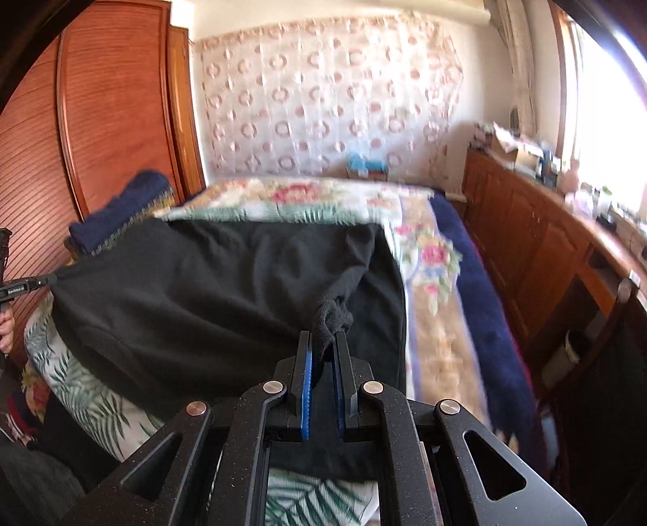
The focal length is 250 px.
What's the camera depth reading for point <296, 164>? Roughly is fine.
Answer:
Approx. 7ft.
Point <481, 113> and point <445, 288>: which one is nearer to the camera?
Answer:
Point <445, 288>.
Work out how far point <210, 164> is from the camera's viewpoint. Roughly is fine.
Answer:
Approx. 7ft.
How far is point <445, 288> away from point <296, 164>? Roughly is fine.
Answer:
Approx. 6ft.
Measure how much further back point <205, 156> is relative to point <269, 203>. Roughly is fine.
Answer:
Approx. 3ft.
